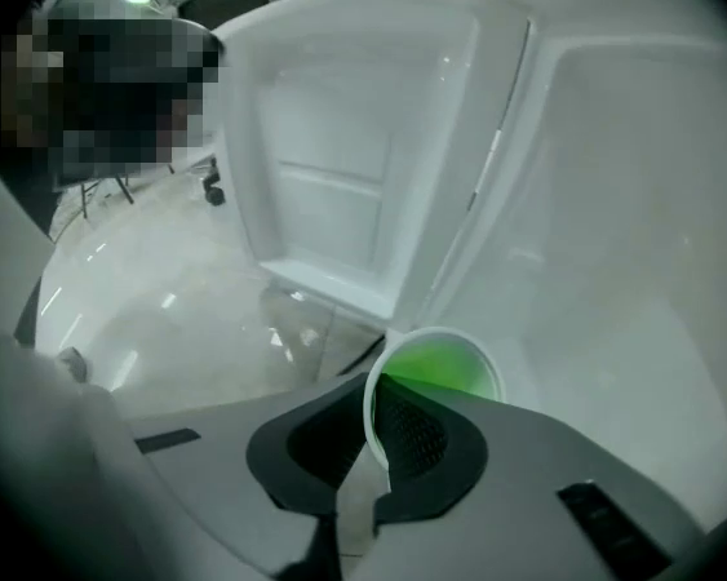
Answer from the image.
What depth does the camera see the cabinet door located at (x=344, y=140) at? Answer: 15.9cm
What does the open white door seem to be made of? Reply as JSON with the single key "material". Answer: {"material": "plastic"}
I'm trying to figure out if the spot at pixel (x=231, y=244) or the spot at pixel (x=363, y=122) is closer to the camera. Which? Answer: the spot at pixel (x=363, y=122)
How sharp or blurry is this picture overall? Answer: The picture is somewhat soft and hazy, with blur around the edges.
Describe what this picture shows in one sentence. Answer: A gripper with dark finger pads holds a white-rimmed cup with a green interior beside an open white door and a white compartment, above a shiny pale floor.
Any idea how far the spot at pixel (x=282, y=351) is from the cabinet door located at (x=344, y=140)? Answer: 32.2cm
